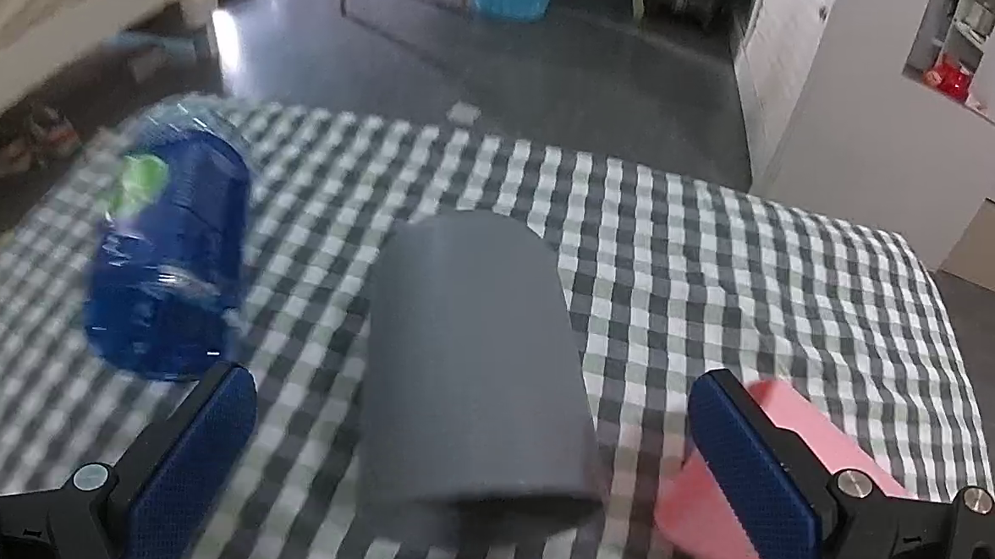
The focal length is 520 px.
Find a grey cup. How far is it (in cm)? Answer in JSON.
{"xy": [475, 369], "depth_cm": 12.8}
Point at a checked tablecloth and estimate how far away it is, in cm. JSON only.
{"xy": [729, 260], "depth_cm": 25.2}
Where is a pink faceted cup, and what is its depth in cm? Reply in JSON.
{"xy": [709, 520], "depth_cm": 12.0}
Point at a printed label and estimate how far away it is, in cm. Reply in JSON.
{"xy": [138, 184], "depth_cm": 17.4}
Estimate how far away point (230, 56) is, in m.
1.523
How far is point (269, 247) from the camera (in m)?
0.242
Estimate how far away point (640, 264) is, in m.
0.248
